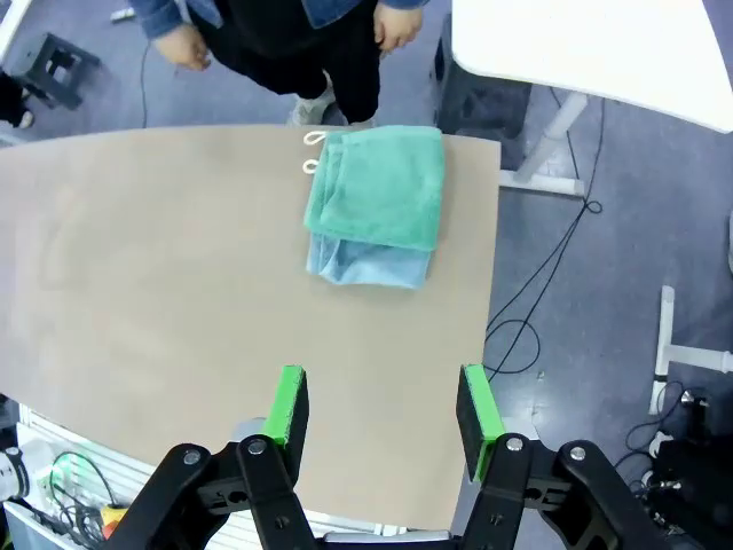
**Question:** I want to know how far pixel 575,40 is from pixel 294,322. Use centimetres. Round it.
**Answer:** Roughly 69 cm.

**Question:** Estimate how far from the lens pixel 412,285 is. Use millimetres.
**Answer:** Roughly 554 mm.

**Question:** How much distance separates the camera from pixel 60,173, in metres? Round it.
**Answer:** Roughly 0.69 m.

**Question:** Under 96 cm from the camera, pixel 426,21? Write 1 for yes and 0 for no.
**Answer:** 0

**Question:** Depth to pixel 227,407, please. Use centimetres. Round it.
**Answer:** Roughly 61 cm.

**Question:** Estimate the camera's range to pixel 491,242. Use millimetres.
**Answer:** Roughly 576 mm.

